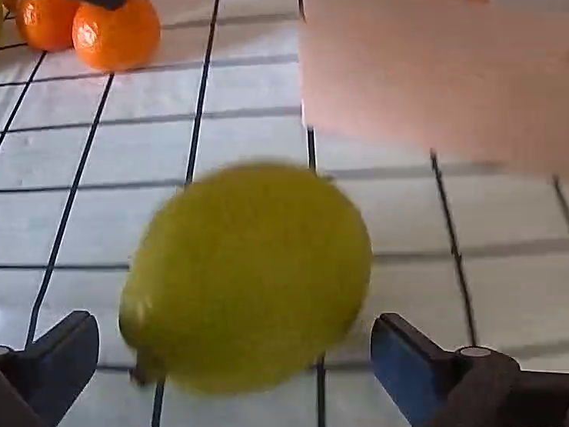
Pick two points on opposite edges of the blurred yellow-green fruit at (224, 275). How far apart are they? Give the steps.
Actual size ≈ 5.5 cm
Edge pixels: (130, 262), (366, 296)
Size in the image = sqrt((366 - 130)^2 + (296 - 262)^2) = 238 px
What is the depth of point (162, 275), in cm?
12.0
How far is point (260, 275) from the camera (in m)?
0.117
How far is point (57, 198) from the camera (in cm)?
22.8
